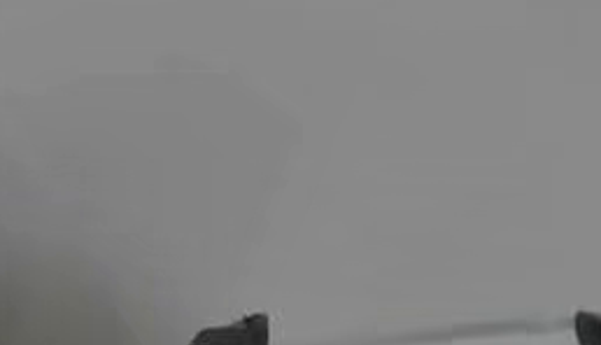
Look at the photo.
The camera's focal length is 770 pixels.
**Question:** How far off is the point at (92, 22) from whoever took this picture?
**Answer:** About 0.672 m

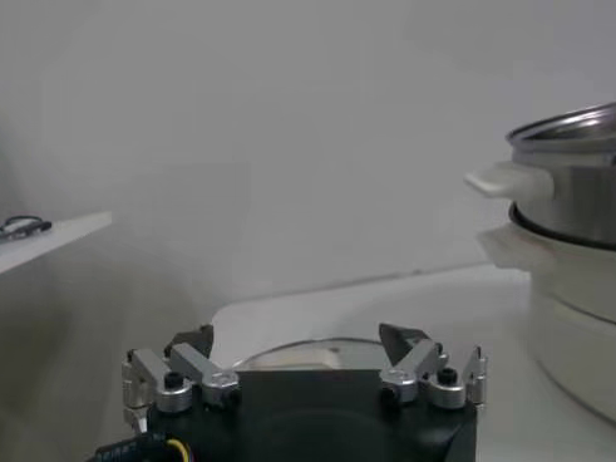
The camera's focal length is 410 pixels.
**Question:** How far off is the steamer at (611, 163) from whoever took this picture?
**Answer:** About 0.267 m

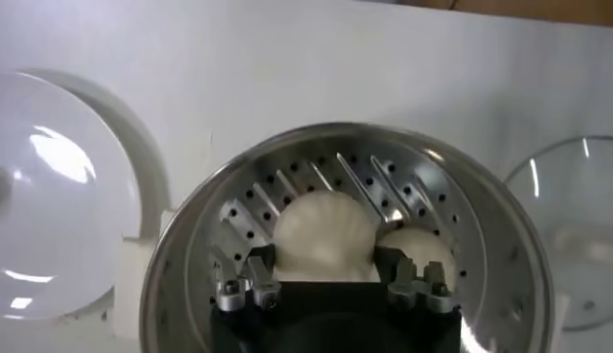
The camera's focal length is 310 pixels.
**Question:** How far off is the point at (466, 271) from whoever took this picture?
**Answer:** About 0.296 m

